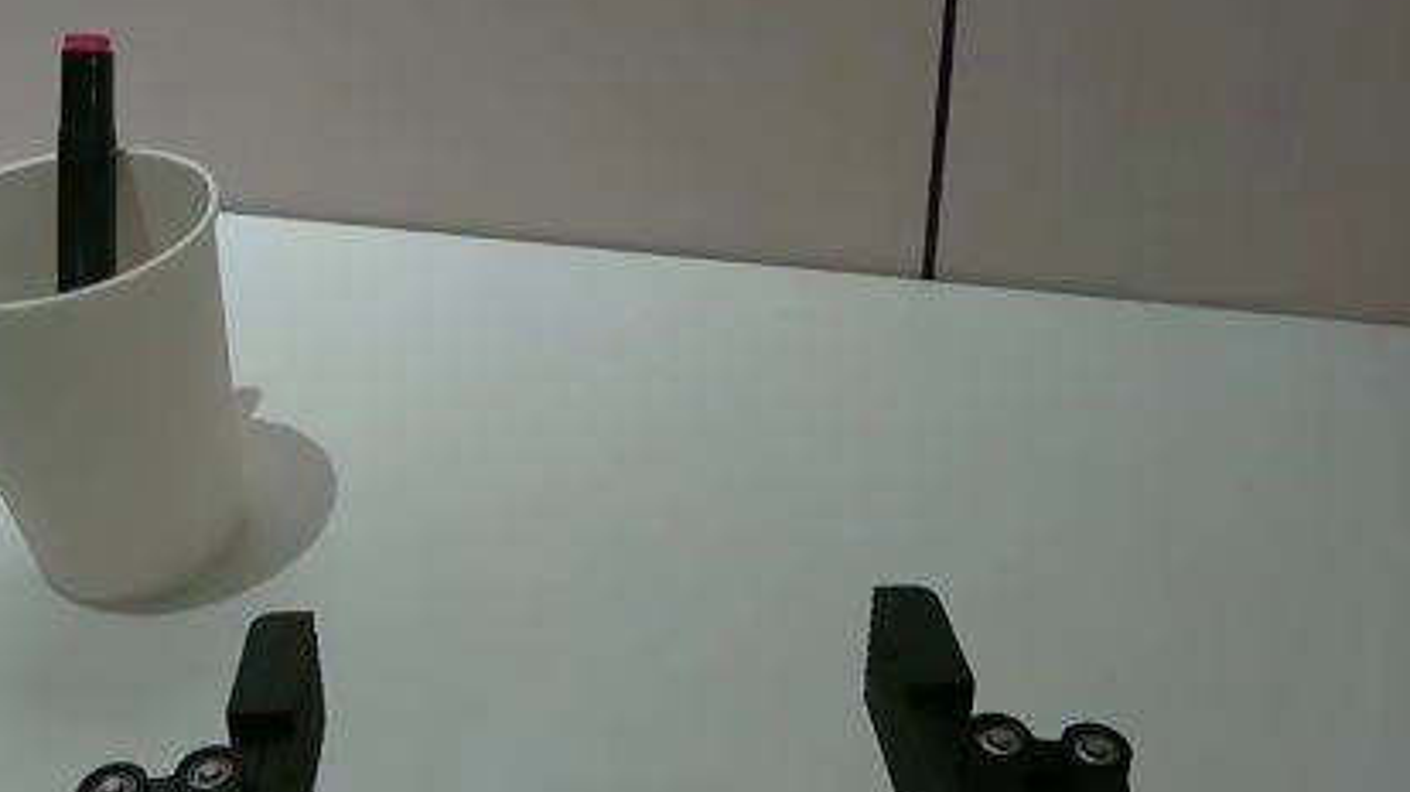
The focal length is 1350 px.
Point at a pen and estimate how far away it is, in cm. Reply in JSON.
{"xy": [87, 56], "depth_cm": 39.3}
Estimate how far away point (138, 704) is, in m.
0.37
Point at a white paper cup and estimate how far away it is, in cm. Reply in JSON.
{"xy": [97, 397], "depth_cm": 35.1}
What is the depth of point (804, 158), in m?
0.52
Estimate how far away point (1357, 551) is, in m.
0.40
